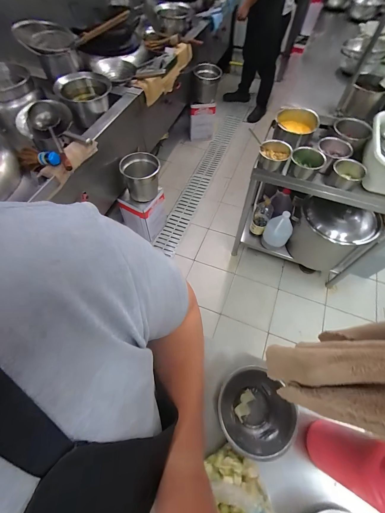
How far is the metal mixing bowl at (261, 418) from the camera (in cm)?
46.9
